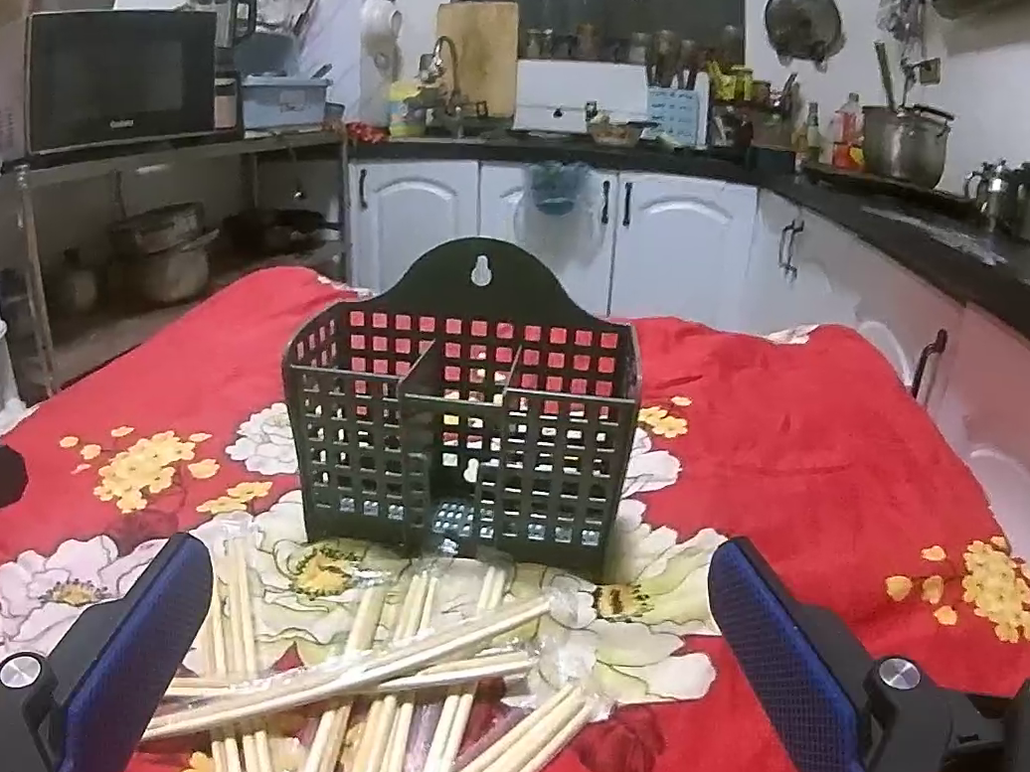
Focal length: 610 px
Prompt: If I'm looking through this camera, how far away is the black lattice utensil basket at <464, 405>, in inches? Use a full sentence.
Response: Seen from the camera, the black lattice utensil basket at <464, 405> lies at a depth of 11.3 in.

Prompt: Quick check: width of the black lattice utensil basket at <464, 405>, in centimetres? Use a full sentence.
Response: The true width of the black lattice utensil basket at <464, 405> is 17.4 cm.

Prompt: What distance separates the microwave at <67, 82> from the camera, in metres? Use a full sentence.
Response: The camera is separated from the microwave at <67, 82> by 0.805 m.

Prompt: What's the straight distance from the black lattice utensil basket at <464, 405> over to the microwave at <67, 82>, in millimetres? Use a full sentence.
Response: Going straight from the black lattice utensil basket at <464, 405> to the microwave at <67, 82> covers 1001 mm.

